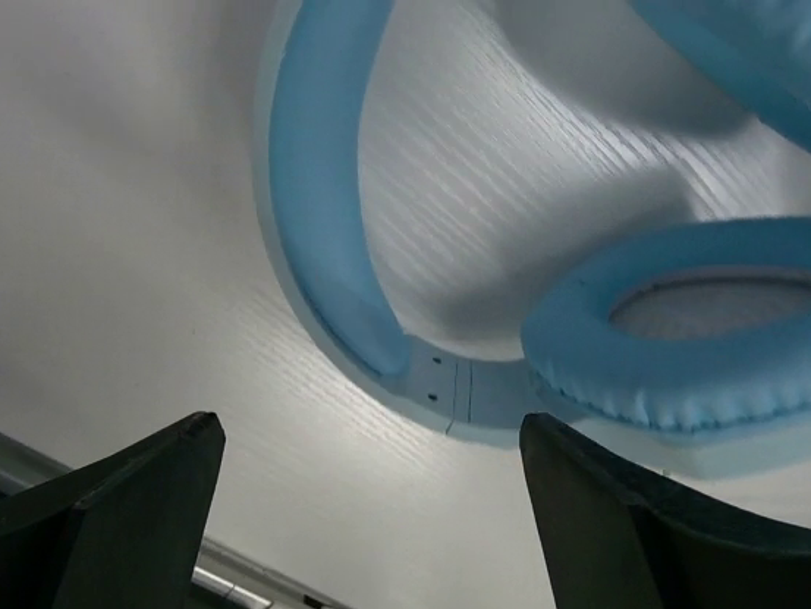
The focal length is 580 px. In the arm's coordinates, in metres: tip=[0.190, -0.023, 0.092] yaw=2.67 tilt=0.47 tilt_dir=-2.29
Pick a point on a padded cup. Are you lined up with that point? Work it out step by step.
Padded cup: at (742, 380)
Going straight down, the gripper lands at: (354, 348)
Gap right in the image ≈ 0.097 m
Gap up in the image ≈ 0.010 m, ignoring height (the point only appears below the landing spot because of the viewpoint)
Image right, in the arm's axes = (cos(yaw), sin(yaw)) = (cos(2.67), sin(2.67)) = (-0.891, 0.454)
Image up, in the arm's axes = (-sin(yaw), cos(yaw)) = (-0.454, -0.891)
Move = gap right × image right + gap up × image up = 0.097 × (-0.891, 0.454) + 0.010 × (-0.454, -0.891) = (-0.091, 0.035) m
New position = tip + move = (0.190, -0.023) + (-0.091, 0.035) = (0.099, 0.012) m
Distance to move = √((-0.091)² + 0.035²) = 0.097 m
Lined up (within 0.02 m)? 0.097 ≥ 0.02, so no
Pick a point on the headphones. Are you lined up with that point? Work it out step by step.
Headphones: at (660, 402)
Going straight down, the gripper lands at: (354, 348)
Gap right in the image ≈ 0.080 m
Gap up in the image ≈ 0.002 m
Image right, in the arm's axes = (cos(yaw), sin(yaw)) = (cos(2.67), sin(2.67)) = (-0.891, 0.454)
Image up, in the arm's axes = (-sin(yaw), cos(yaw)) = (-0.454, -0.891)
Move = gap right × image right + gap up × image up = 0.080 × (-0.891, 0.454) + 0.002 × (-0.454, -0.891) = (-0.072, 0.035) m
New position = tip + move = (0.190, -0.023) + (-0.072, 0.035) = (0.118, 0.012) m
Distance to move = √((-0.072)² + 0.035²) = 0.080 m
Lined up (within 0.02 m)? 0.080 ≥ 0.02, so no
